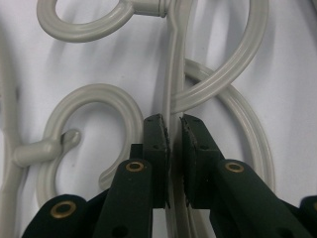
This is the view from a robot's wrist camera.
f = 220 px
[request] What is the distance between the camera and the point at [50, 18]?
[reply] 9.8 centimeters
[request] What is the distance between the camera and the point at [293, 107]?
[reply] 11.8 centimeters
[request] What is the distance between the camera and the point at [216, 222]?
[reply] 6.9 centimeters
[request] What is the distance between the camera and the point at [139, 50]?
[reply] 15.1 centimeters
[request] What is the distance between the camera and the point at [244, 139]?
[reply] 11.9 centimeters
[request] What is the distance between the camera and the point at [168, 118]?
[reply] 9.9 centimeters
